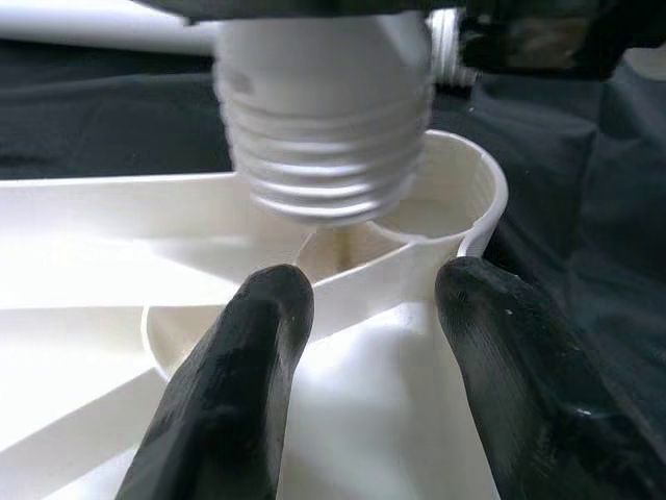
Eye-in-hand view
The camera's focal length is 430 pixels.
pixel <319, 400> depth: 13.5 cm.
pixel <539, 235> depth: 19.1 cm.
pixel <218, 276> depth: 17.1 cm.
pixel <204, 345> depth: 6.9 cm.
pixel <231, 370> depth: 6.1 cm.
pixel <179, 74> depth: 27.3 cm.
